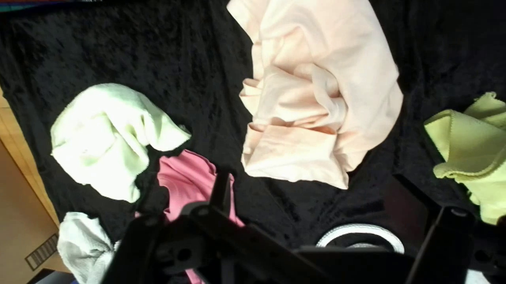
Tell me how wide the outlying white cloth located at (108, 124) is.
15.4cm
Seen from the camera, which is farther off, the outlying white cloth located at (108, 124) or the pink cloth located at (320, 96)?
The outlying white cloth
